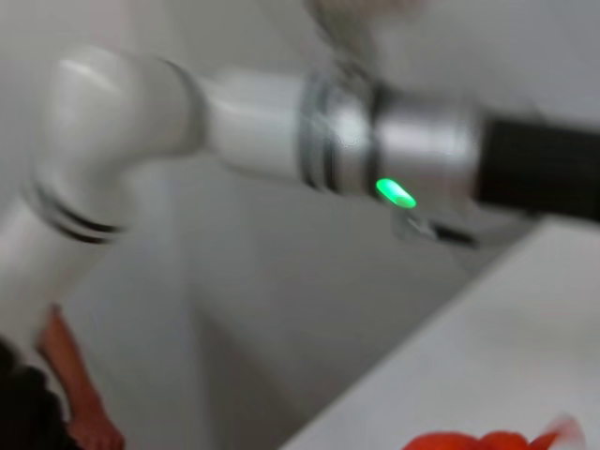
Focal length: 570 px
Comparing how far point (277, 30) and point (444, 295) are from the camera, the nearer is point (277, 30).
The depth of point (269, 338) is 1.35m.
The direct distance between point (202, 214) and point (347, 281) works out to 0.36m.
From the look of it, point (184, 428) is 1.47m from the camera.
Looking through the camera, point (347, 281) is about 1.29m away.
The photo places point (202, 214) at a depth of 1.24m.
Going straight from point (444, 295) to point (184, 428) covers 0.75m.
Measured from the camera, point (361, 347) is 1.34m away.
